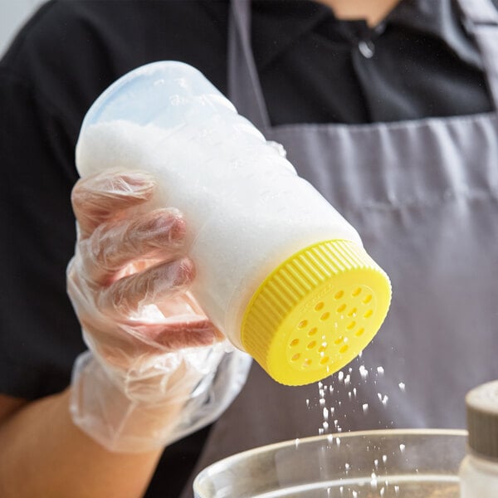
Prompt: The plastic shaker bottle at (243,223) is it farther from camera than the clear plastic glove?
(a) No
(b) Yes
Response: (a) No

Prompt: How far does the ridged yellow cap lie from the point of view of this shot?
(a) 58.9 cm
(b) 12.3 cm
(c) 26.9 cm
Response: (a) 58.9 cm

Prompt: Does pixel (165,27) appear deeper in the image than pixel (212,158)?
(a) No
(b) Yes
Response: (b) Yes

Prompt: Tell me the distance between the camera and pixel (292,251).
(a) 58.6 cm
(b) 39.4 cm
Response: (a) 58.6 cm

Prompt: From the camera, how far is pixel (7,90)?
(a) 65.4 cm
(b) 145.1 cm
(c) 97.4 cm
(d) 216.0 cm
Response: (c) 97.4 cm

